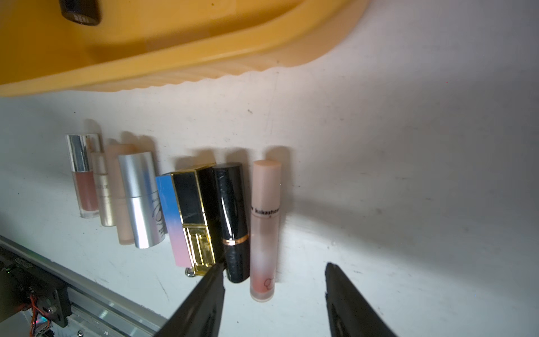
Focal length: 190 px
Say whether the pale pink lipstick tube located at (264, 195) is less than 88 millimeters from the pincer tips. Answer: Yes.
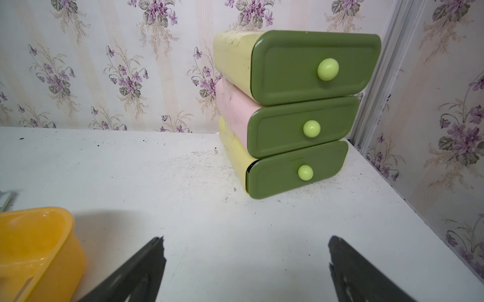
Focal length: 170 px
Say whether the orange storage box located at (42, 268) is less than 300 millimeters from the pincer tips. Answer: Yes.
